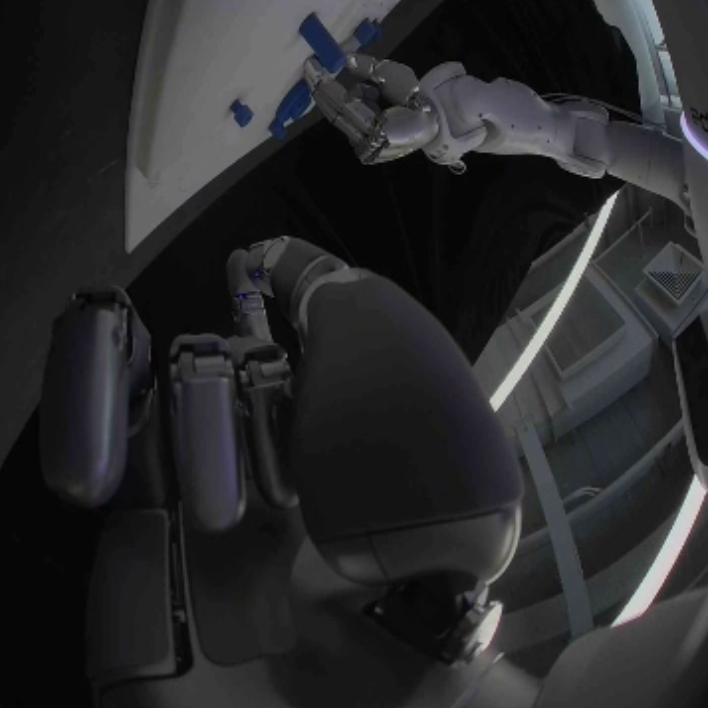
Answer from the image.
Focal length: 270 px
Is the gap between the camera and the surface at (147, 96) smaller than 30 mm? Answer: No
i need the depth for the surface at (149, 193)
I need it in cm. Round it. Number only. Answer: 15
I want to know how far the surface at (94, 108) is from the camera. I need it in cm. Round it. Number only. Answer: 6
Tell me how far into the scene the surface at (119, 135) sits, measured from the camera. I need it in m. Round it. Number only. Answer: 0.08
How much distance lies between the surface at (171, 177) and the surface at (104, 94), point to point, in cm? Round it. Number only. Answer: 11
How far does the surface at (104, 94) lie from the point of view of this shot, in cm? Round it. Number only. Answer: 6
